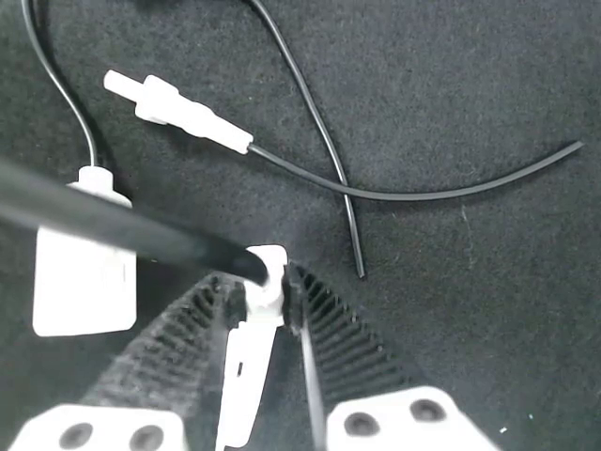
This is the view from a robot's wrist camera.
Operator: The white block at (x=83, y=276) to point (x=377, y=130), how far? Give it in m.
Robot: 0.114 meters
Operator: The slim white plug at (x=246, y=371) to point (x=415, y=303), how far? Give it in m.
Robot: 0.067 meters
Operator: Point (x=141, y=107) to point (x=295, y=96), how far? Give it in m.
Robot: 0.055 meters
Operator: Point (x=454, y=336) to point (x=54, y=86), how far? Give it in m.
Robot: 0.177 meters
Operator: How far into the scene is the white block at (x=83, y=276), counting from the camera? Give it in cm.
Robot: 13.7 centimeters
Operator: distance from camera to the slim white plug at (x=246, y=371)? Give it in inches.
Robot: 5.5 inches
